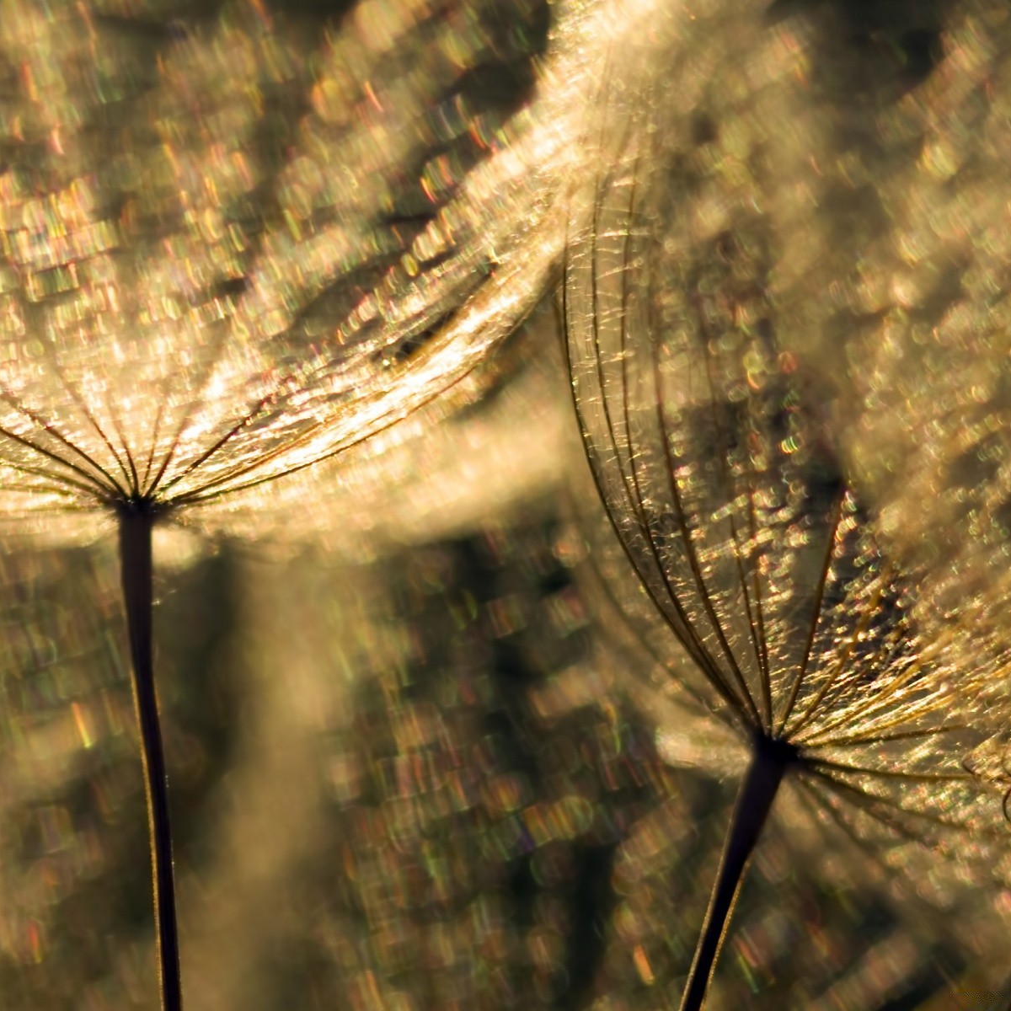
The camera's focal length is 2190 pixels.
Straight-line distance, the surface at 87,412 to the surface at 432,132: 1 cm.
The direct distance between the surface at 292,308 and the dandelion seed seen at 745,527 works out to 1 cm.
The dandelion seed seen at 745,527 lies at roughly 4 cm from the camera.
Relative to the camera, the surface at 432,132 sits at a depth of 5 cm.
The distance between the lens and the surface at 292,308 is 4 cm.
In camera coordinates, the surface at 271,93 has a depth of 5 cm.
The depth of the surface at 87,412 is 4 cm.
